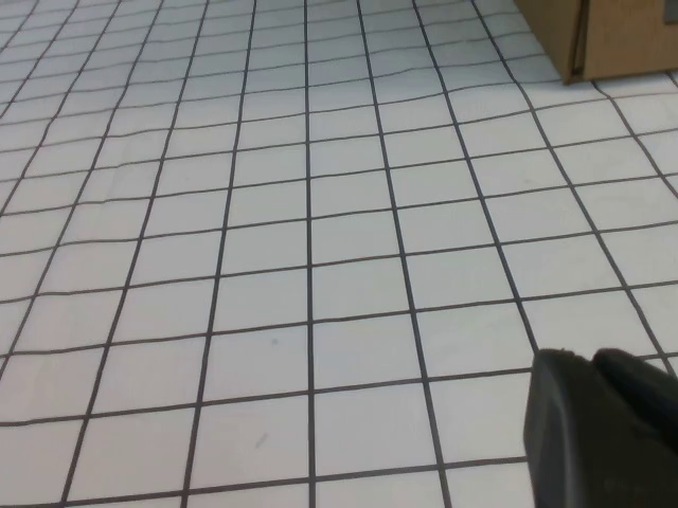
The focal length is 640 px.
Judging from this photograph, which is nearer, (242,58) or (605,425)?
(605,425)

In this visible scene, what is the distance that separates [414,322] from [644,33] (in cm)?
22.8

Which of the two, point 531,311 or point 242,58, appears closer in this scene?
point 531,311

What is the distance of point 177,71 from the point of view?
1.562 feet

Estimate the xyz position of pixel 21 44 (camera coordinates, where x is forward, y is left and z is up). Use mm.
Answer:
(547, 263, 184)

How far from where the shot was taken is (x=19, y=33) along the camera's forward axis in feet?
1.868

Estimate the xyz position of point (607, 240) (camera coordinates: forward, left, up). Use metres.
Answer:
(0.294, -0.125, 0.010)

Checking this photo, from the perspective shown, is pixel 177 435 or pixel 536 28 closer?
pixel 177 435

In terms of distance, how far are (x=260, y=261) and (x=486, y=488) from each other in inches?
5.85

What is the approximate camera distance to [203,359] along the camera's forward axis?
268mm

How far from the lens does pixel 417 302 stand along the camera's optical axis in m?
0.279

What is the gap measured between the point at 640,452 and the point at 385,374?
0.575ft

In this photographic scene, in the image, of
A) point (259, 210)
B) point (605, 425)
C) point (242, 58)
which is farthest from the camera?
point (242, 58)

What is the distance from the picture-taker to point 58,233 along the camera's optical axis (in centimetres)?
34.3

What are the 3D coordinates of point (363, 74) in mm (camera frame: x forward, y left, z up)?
(441, -22, 129)

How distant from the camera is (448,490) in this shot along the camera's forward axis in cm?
21.6

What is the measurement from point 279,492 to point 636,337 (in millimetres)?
149

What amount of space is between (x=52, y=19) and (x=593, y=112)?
47.6cm

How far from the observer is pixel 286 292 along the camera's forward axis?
0.292 meters

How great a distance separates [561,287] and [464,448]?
0.299 ft

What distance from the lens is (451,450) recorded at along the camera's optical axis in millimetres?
226

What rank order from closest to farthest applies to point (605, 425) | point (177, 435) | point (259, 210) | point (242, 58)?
1. point (605, 425)
2. point (177, 435)
3. point (259, 210)
4. point (242, 58)

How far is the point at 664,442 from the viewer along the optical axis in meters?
0.083
